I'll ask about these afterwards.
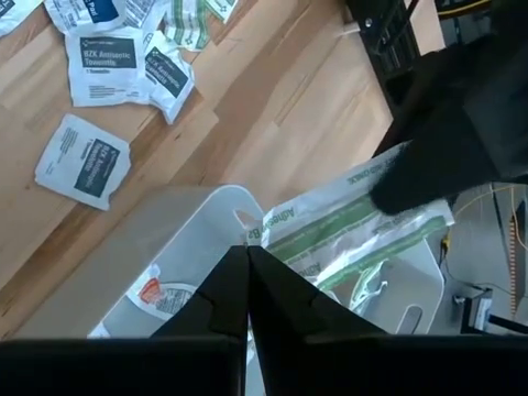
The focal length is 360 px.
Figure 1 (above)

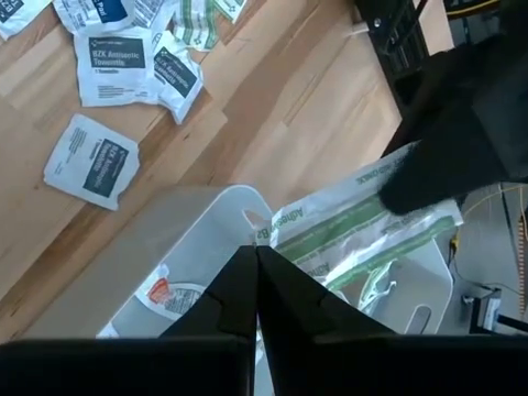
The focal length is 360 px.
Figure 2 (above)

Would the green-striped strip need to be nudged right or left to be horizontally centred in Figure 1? Left.
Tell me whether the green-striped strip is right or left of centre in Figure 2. Right.
